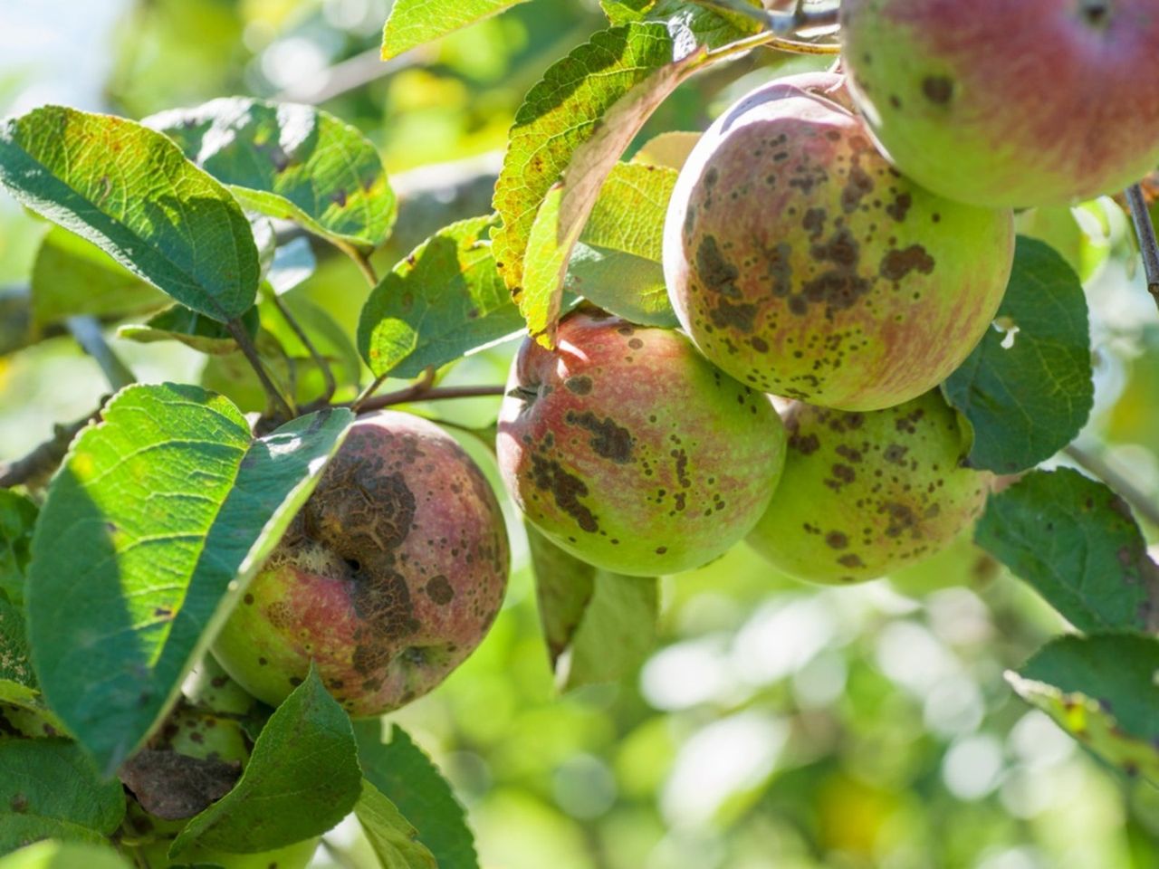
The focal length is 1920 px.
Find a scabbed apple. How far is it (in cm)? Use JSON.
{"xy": [824, 253], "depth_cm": 34.0}
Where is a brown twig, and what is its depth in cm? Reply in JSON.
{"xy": [260, 368], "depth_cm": 40.3}
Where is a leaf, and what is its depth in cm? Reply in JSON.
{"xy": [156, 550], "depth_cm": 32.4}
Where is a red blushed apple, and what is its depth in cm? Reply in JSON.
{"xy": [376, 574], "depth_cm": 38.4}
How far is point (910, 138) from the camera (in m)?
0.31
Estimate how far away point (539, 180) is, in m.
0.35
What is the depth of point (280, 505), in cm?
33.1
